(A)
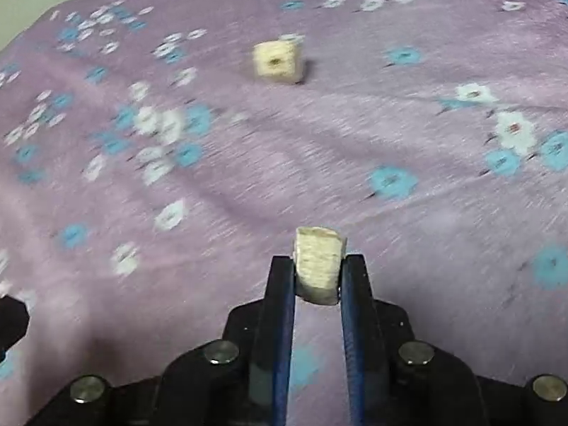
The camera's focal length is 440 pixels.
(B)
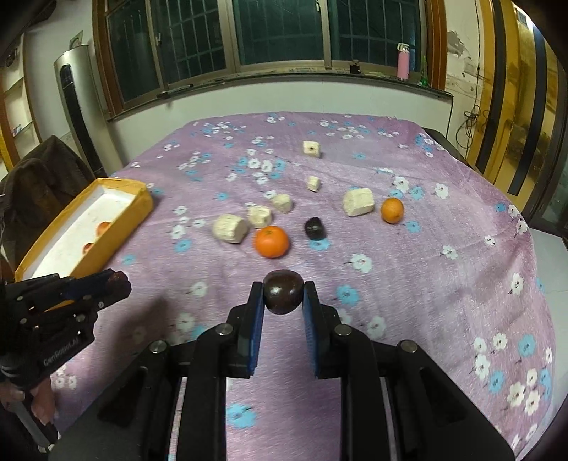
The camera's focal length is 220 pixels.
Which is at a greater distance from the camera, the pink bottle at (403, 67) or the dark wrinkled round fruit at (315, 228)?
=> the pink bottle
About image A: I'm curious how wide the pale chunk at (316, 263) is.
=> around 1.3 cm
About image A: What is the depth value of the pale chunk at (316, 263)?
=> around 11.6 cm
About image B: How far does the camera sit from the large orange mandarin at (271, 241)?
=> around 20.9 cm
